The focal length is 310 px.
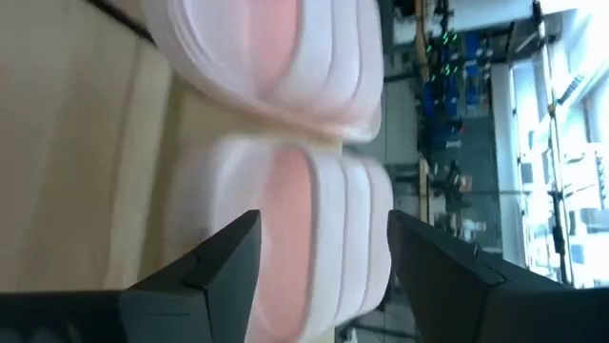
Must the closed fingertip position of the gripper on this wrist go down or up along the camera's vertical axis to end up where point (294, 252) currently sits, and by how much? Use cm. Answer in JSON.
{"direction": "down", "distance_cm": 2.1}

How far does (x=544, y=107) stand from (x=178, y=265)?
4996mm

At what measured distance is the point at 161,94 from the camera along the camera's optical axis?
298 millimetres

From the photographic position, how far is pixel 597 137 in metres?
3.514

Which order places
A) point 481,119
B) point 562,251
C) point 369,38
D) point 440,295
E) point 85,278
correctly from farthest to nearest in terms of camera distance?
point 481,119
point 562,251
point 85,278
point 369,38
point 440,295

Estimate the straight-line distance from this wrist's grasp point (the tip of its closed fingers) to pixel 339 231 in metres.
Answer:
0.051

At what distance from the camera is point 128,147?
26.8 cm

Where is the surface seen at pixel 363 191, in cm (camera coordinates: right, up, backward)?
(3.5, -1.2, -17.4)

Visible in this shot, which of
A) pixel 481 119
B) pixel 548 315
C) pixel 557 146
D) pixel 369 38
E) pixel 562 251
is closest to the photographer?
pixel 548 315

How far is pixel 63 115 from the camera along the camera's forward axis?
22.3cm

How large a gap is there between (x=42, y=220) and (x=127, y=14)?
0.593 ft

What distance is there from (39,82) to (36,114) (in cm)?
2.3

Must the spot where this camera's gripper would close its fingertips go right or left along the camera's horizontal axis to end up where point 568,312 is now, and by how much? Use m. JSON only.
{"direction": "right", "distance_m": 0.027}

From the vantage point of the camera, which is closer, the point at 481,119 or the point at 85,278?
the point at 85,278

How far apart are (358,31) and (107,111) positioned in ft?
0.689

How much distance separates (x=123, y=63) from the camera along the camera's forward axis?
0.264 meters

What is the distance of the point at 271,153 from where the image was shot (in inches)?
6.03

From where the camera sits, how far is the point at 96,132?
243mm

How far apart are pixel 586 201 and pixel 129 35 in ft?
14.491

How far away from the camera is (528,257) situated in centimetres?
367.7

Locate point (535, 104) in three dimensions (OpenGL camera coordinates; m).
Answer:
(3.027, 0.856, -3.986)

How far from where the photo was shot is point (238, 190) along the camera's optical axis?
0.144 m

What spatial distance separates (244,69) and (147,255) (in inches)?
8.76

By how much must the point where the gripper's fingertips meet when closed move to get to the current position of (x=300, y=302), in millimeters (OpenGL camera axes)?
(-11, -44, -37)

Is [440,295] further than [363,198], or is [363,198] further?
[363,198]

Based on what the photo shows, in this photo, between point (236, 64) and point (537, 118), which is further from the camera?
point (537, 118)

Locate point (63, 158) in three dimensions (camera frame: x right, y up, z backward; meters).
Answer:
(-0.173, 0.008, -0.222)
